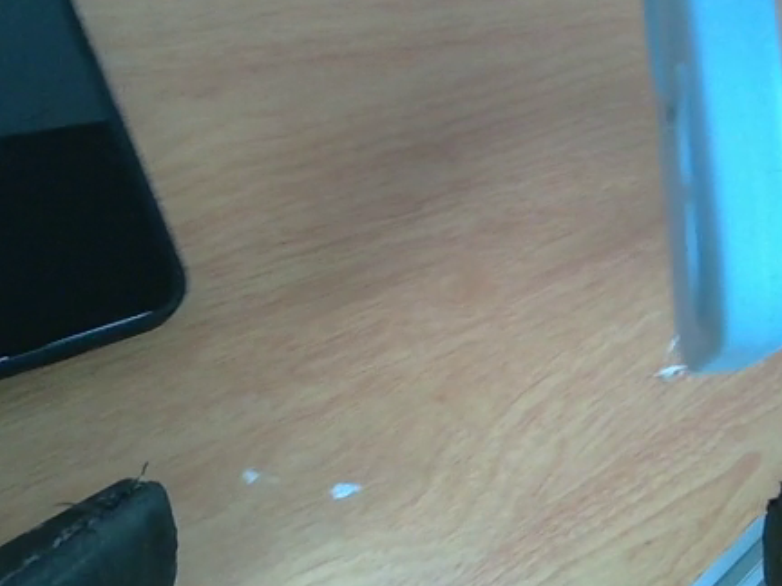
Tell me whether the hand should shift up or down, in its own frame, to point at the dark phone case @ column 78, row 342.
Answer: You'd move down.
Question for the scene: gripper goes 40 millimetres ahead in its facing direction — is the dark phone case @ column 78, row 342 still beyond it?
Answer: yes
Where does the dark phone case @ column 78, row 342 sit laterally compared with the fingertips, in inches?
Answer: Roughly 4.0 inches to the left.
